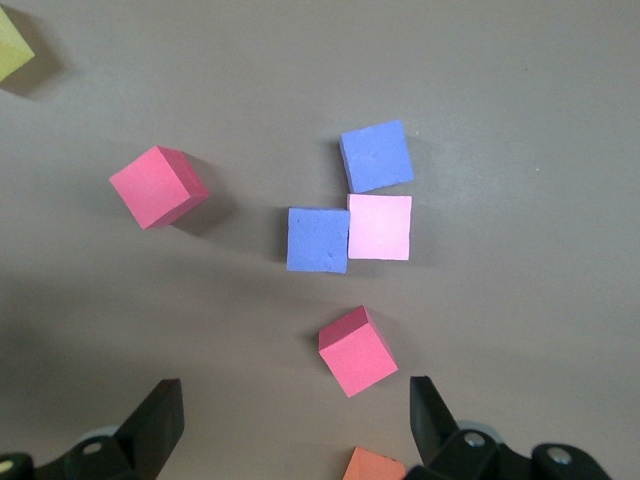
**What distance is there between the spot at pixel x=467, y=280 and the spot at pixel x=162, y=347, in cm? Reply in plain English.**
The straight-line distance between the spot at pixel x=467, y=280 and the spot at pixel x=162, y=347 is 36.2 cm.

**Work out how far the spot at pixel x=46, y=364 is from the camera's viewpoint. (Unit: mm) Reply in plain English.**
Along the camera's viewing axis, the spot at pixel x=46, y=364 is 461 mm out.

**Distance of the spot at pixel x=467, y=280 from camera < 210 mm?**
No.

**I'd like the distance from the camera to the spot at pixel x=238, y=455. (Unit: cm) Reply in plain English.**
Looking through the camera, the spot at pixel x=238, y=455 is about 47.1 cm away.

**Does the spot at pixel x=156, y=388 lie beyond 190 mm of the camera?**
No.

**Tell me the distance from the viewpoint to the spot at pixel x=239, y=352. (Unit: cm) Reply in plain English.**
From where the picture was taken, the spot at pixel x=239, y=352 is about 45.3 cm away.

